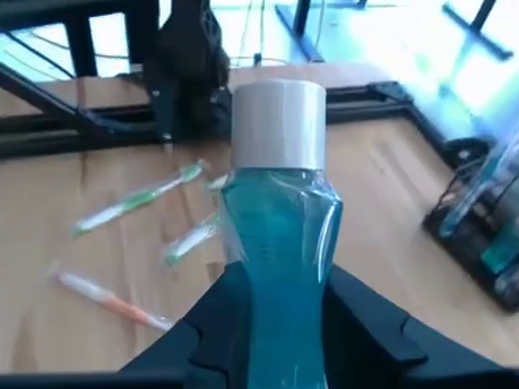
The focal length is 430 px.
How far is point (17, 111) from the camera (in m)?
0.640
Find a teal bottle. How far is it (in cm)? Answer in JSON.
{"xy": [281, 203], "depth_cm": 9.5}
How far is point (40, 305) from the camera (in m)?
0.447
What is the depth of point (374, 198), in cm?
60.6
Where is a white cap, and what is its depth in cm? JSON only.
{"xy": [278, 106], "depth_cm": 9.6}
